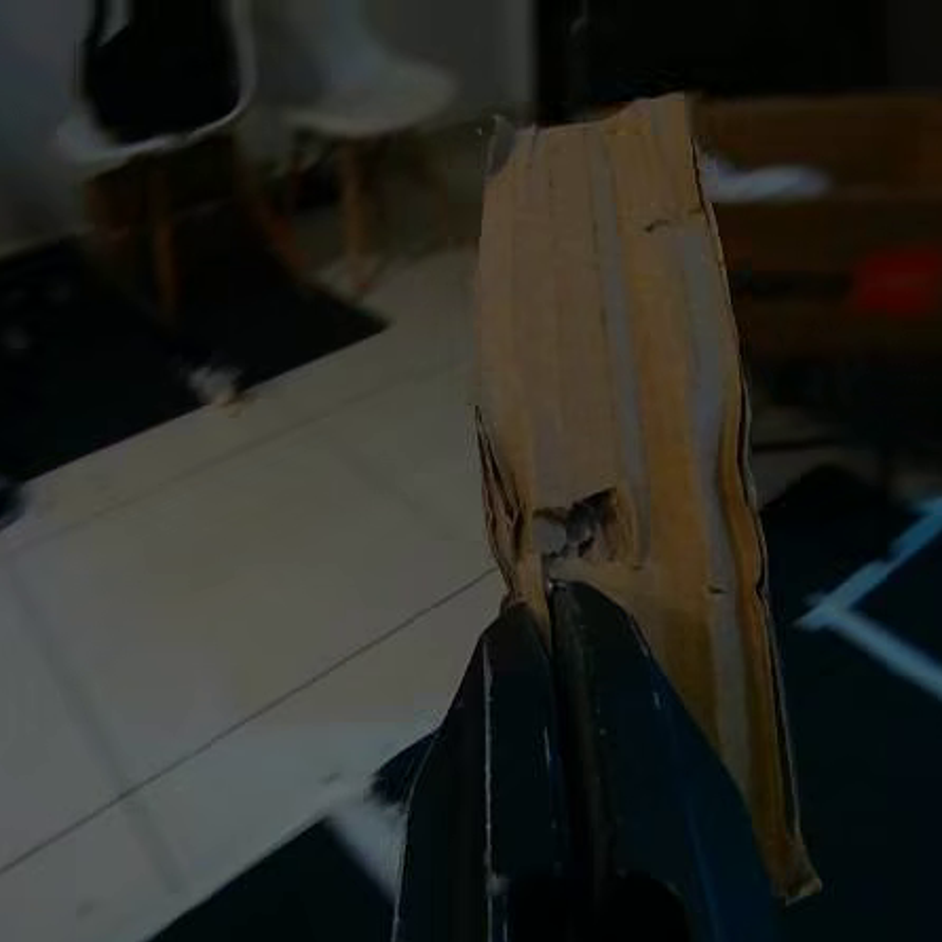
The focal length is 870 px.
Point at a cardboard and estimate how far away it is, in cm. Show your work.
Pixel: (611, 385)
Opposite edges: (488, 531), (752, 493)
Apparent size = sqrt((752 - 488)^2 + (531 - 493)^2) = 267 px
Physical size: about 3.9 cm
Distance from the camera = focal length * physical size / apparent size = 870 * 3.9 / 267 = 12.7 cm
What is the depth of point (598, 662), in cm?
8.8
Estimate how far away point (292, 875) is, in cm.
88.1
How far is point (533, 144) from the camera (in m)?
0.147
